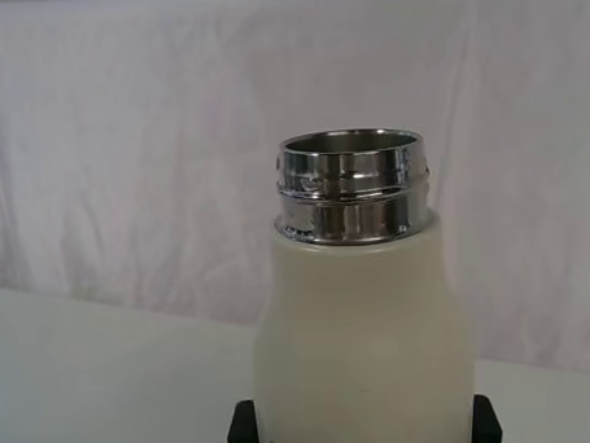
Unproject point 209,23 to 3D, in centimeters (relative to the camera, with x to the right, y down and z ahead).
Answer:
(-8.0, -18.6, 50.0)

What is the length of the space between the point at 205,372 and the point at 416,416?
0.323 meters

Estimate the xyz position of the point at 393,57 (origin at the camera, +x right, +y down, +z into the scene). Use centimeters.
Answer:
(8.6, -14.1, 44.2)

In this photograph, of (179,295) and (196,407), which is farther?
(179,295)

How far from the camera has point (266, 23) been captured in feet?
1.571

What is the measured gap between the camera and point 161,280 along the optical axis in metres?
0.612

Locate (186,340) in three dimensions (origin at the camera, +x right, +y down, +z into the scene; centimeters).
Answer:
(-10.1, 11.1, 48.1)

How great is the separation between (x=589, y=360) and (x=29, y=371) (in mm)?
500

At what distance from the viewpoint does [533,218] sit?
43.2cm

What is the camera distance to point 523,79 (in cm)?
40.7

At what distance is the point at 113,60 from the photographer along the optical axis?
550 mm

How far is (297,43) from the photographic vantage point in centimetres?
47.3

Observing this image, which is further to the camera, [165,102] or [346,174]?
[165,102]

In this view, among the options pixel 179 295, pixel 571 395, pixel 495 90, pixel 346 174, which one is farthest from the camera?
pixel 179 295

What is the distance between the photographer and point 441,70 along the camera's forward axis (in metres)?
0.429

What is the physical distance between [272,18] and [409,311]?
40.4 cm

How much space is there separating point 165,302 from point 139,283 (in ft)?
0.128

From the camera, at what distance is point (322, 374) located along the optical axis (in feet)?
0.439

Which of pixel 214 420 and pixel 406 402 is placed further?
pixel 214 420

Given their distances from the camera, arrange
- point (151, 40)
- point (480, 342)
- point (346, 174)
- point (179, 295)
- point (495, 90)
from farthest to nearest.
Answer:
point (179, 295), point (151, 40), point (480, 342), point (495, 90), point (346, 174)

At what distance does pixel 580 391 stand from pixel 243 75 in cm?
40.3

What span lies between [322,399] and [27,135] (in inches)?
23.52

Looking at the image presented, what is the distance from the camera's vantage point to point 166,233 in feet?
1.933
